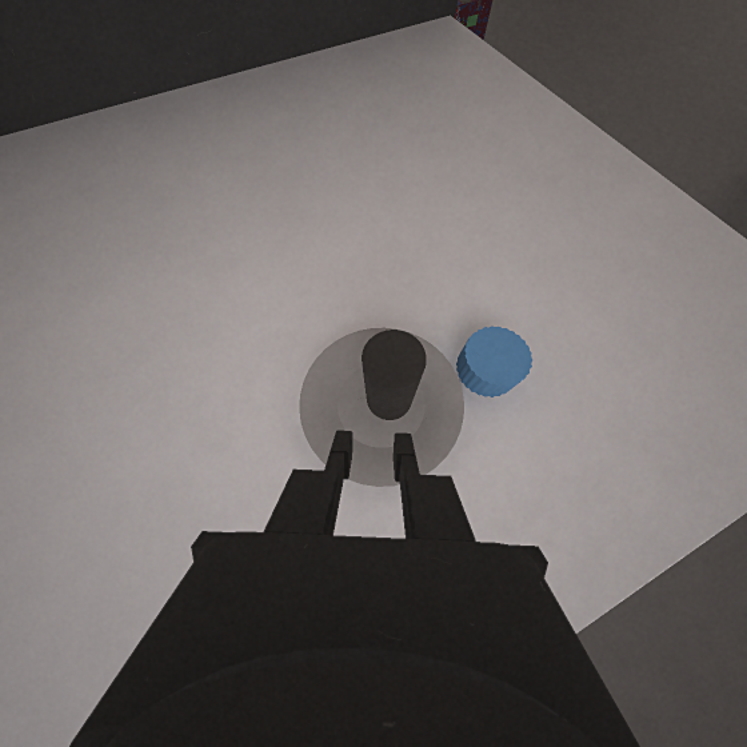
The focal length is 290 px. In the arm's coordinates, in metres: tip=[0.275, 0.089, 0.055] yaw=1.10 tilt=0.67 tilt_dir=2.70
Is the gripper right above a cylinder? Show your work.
Cylinder: at (392, 372)
Spot straight below the gripper: (375, 464)
Error right in the picture ≈ 0.011 m
Error up in the picture ≈ 0.052 m
Picture right, in the arm's axes = (cos(yaw), sin(yaw)) = (cos(1.10), sin(1.10)) = (0.454, 0.891)
Picture up, in the arm's axes = (-sin(yaw), cos(yaw)) = (-0.891, 0.454)
Move = error right × picture right + error up × picture up = 0.011 × (0.454, 0.891) + 0.052 × (-0.891, 0.454) = (-0.041, 0.033) m
New position = tip + move = (0.275, 0.089) + (-0.041, 0.033) = (0.234, 0.122) m
Distance to move = √((-0.041)² + 0.033²) = 0.053 m
Lined up (within 0.02 m)? 0.053 ≥ 0.02, so no
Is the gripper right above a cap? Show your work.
Cap: at (494, 362)
Spot straight below the gripper: (375, 464)
Error right in the picture ≈ 0.102 m
Error up in the picture ≈ 0.090 m
Picture right, in the arm's axes = (cos(yaw), sin(yaw)) = (cos(1.10), sin(1.10)) = (0.454, 0.891)
Picture up, in the arm's axes = (-sin(yaw), cos(yaw)) = (-0.891, 0.454)
Move = error right × picture right + error up × picture up = 0.102 × (0.454, 0.891) + 0.090 × (-0.891, 0.454) = (-0.034, 0.132) m
New position = tip + move = (0.275, 0.089) + (-0.034, 0.132) = (0.241, 0.221) m
Distance to move = √((-0.034)² + 0.132²) = 0.136 m
Lined up (within 0.02 m)? 0.136 ≥ 0.02, so no
